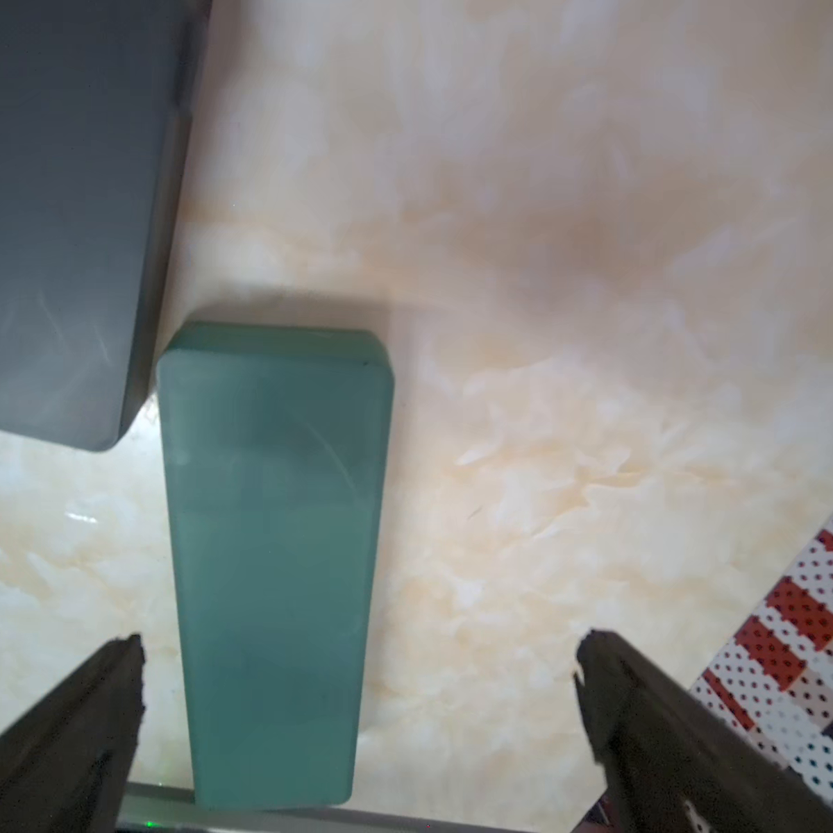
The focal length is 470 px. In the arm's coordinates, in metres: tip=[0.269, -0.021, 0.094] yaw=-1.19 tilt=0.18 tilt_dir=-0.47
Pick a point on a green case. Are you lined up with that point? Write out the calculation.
Green case: at (278, 548)
Where the gripper would land: (334, 512)
Offset right in the image ≈ -0.019 m
Offset up in the image ≈ -0.012 m
Image right, in the arm's axes = (cos(yaw), sin(yaw)) = (cos(-1.19), sin(-1.19)) = (0.372, -0.928)
Image up, in the arm's axes = (-sin(yaw), cos(yaw)) = (0.928, 0.372)
Move = offset right · image right + offset up · image up = -0.019 · (0.372, -0.928) + (-0.012) · (0.928, 0.372) = (-0.018, 0.013) m
Goal = tip + move = (0.269, -0.021) + (-0.018, 0.013) = (0.251, -0.008) m
Distance to move = √((-0.018)² + 0.013²) = 0.022 m
Lined up (within 0.02 m)? 0.022 ≥ 0.02, so no
